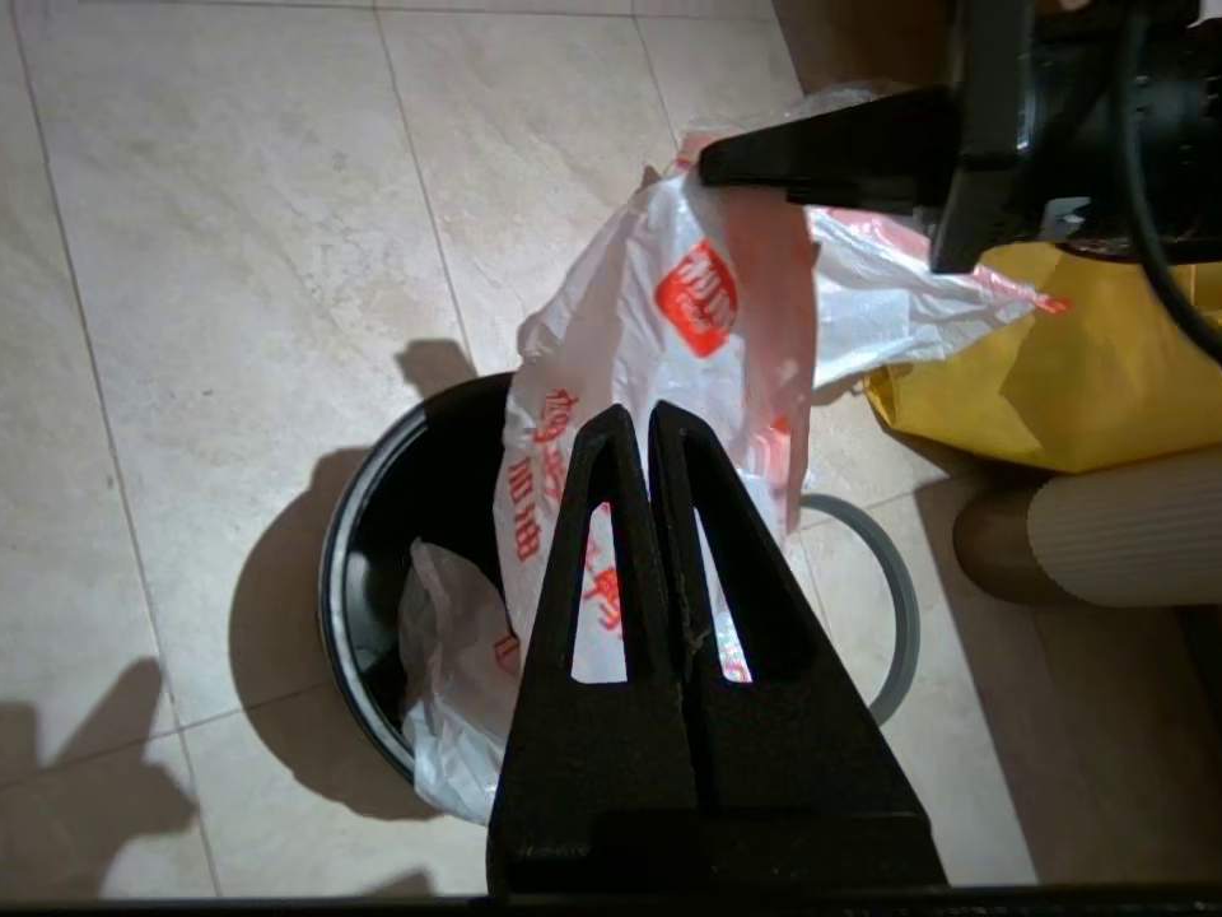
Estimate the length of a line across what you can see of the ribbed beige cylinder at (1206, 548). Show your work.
Actual size ≈ 13.3 cm
Opposite edges: (1203, 452), (1208, 603)
Size in the image = √((1208 − 1203)² + (603 − 452)²) = 151 px
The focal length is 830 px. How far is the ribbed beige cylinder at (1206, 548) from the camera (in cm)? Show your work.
Distance from the camera = focal length × actual size ÷ size in the image = 830 × 13.3 ÷ 151 = 73.1 cm
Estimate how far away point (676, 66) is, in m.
0.958
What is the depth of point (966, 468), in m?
0.961
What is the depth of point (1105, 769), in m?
0.936
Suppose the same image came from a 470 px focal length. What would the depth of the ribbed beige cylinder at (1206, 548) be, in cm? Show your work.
Distance from the camera = focal length × actual size ÷ size in the image = 470 × 13.3 ÷ 151 = 41.4 cm
